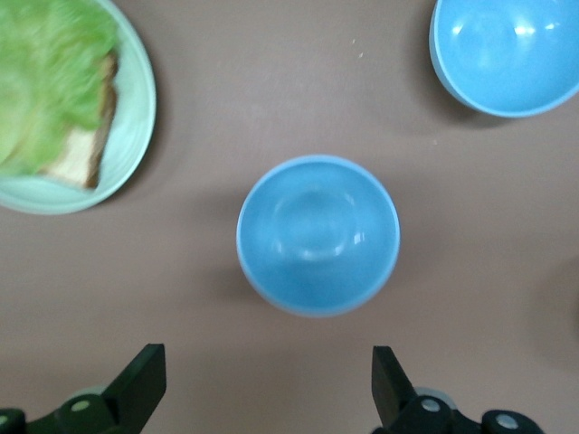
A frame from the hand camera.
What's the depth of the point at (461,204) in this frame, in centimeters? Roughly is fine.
approx. 33 centimeters
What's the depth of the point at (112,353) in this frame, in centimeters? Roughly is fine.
approx. 36 centimeters
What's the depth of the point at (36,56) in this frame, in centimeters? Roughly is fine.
approx. 28 centimeters
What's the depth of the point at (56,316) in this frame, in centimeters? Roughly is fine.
approx. 36 centimeters
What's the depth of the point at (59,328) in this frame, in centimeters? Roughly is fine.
approx. 36 centimeters
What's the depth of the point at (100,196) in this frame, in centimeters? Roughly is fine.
approx. 31 centimeters
